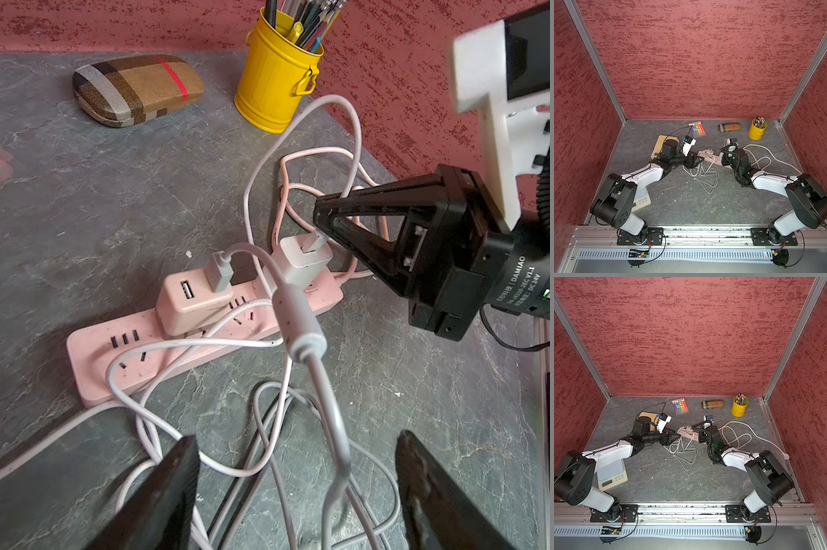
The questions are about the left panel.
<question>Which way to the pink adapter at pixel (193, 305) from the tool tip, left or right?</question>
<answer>Left.</answer>
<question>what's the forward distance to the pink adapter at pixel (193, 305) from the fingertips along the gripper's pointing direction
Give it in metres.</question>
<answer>0.096 m.</answer>
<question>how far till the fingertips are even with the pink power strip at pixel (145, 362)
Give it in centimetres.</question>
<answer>9.1 cm.</answer>
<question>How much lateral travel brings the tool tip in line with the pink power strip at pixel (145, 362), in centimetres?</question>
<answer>9.8 cm to the left.</answer>
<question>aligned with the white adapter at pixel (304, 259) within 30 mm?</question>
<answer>Yes.</answer>
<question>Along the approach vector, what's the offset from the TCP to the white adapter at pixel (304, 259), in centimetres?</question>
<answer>14.9 cm.</answer>
